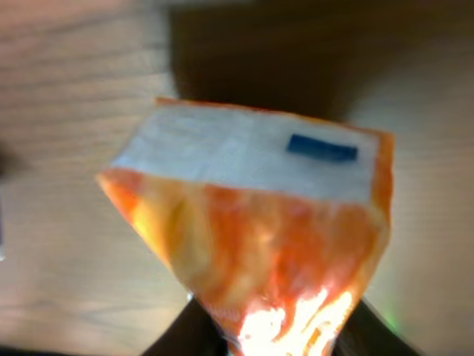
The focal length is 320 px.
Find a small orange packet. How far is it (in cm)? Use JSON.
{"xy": [247, 188], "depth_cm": 5.6}
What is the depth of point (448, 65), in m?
0.070
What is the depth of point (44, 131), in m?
0.098
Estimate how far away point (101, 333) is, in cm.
29.8
